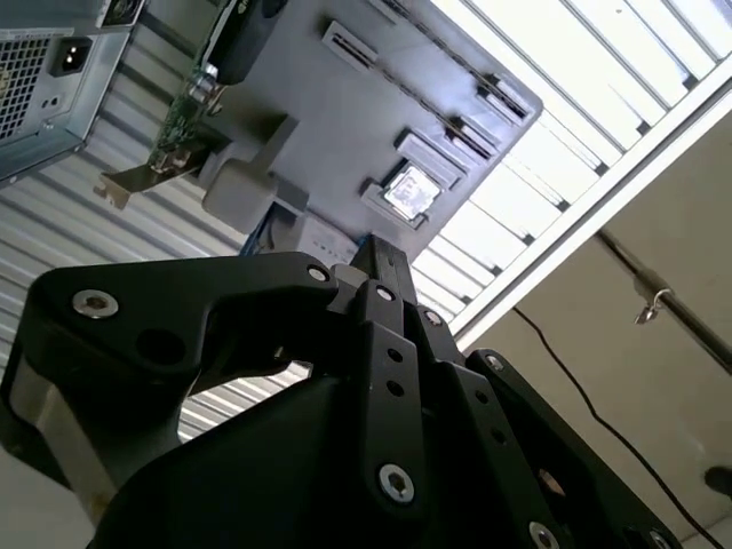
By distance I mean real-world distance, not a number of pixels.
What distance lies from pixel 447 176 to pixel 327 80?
0.371ft

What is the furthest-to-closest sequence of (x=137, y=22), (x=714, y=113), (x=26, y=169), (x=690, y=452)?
(x=690, y=452)
(x=714, y=113)
(x=137, y=22)
(x=26, y=169)

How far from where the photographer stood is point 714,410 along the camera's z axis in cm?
165.3

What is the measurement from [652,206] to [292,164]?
1.237m

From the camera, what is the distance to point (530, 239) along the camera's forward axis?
393mm

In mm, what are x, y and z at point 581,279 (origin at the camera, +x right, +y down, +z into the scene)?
(652, 18, 1353)

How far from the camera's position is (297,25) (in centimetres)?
30.1

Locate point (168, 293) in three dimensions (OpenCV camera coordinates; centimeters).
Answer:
(-3.5, 0.3, 8.0)

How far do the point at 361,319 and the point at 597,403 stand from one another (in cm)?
180.0

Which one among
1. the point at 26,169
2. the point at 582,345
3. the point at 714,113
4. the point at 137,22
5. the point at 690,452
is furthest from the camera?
the point at 690,452

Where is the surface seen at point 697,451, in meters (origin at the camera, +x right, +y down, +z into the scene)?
(1.319, 0.705, 1.777)

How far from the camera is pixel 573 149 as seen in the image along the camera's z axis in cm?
35.2

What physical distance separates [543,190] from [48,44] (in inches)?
13.86

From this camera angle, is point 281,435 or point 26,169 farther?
point 26,169

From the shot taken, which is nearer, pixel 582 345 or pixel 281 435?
pixel 281 435

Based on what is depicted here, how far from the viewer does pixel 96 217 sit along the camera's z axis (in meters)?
0.383

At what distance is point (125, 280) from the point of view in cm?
7.7

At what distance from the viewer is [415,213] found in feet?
1.185

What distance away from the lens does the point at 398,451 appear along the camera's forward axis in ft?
0.220

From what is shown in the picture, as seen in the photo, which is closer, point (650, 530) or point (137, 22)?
point (650, 530)

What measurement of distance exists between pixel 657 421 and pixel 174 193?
1914mm

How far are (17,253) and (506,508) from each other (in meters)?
0.474

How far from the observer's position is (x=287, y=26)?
0.301m
